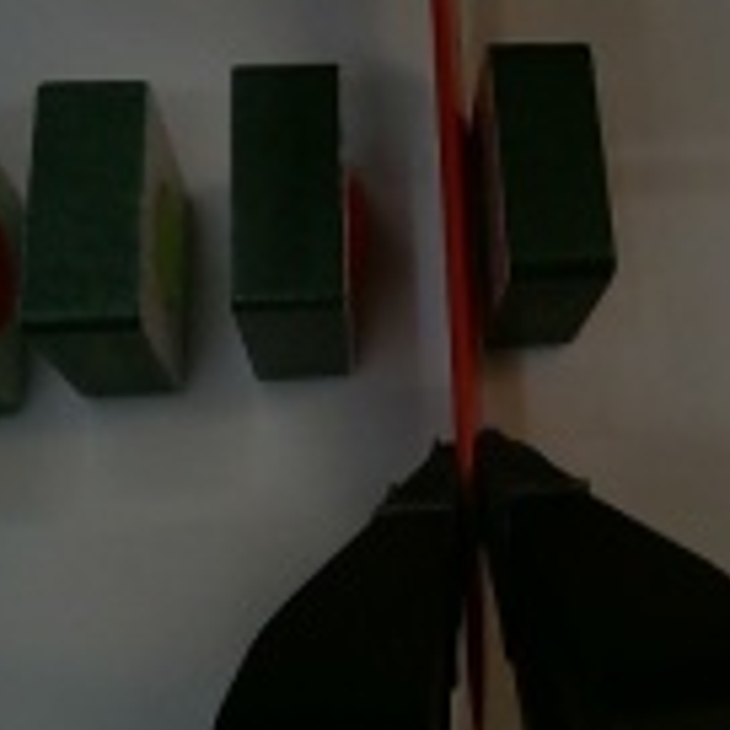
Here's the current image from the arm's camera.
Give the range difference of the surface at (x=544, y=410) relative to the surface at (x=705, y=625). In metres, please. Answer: about 0.094 metres
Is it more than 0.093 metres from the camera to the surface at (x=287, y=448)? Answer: yes
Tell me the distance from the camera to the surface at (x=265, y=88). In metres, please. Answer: about 0.149 metres
